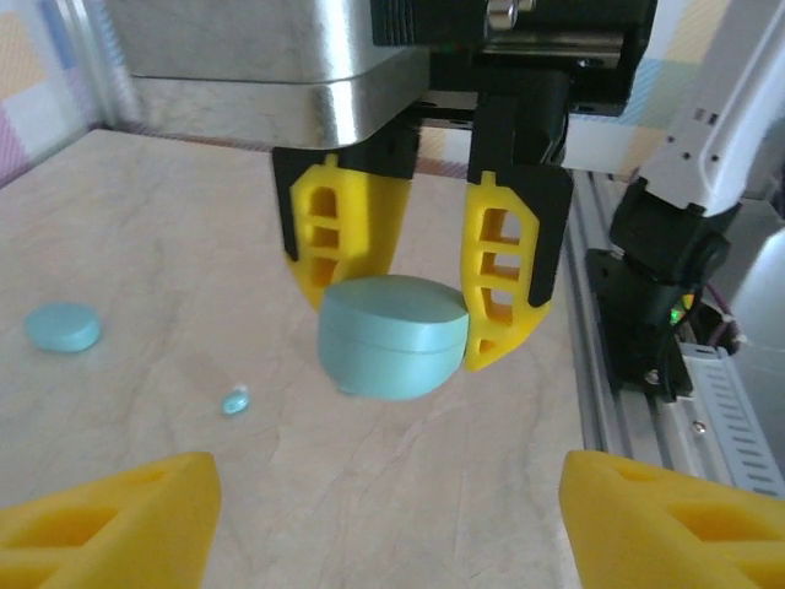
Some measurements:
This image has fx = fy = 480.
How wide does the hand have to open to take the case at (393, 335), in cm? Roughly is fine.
4
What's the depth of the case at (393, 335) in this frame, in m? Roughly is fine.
0.12
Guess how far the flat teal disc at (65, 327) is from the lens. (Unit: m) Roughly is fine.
0.41
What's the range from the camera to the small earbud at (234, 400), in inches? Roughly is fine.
15
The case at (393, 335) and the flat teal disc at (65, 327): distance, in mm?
403
